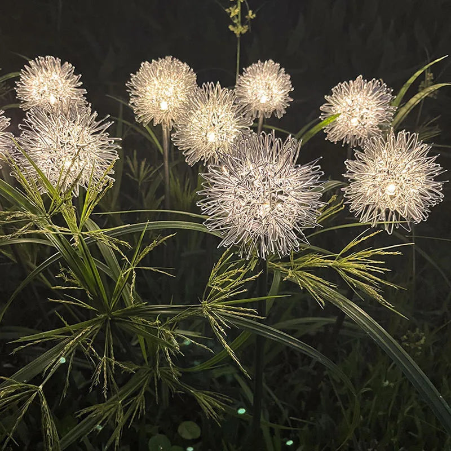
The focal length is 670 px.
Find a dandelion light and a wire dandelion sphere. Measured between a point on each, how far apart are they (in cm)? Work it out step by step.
Dandelion light: pixel (393, 181), depth: about 87.2 cm
Wire dandelion sphere: pixel (262, 196), depth: about 79.3 cm
Offset across the image: about 17.7 cm
Depth offset = 87.2 - 79.3 = 7.9 cm
Distance = sqrt(offset across the image^2 + depth offset^2) = sqrt(17.7^2 + 7.9^2) = 19.4 cm
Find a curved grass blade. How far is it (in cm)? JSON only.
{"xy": [305, 350], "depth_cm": 86.9}
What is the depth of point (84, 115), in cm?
89.0
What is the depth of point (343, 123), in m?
1.01
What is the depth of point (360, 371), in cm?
116.2
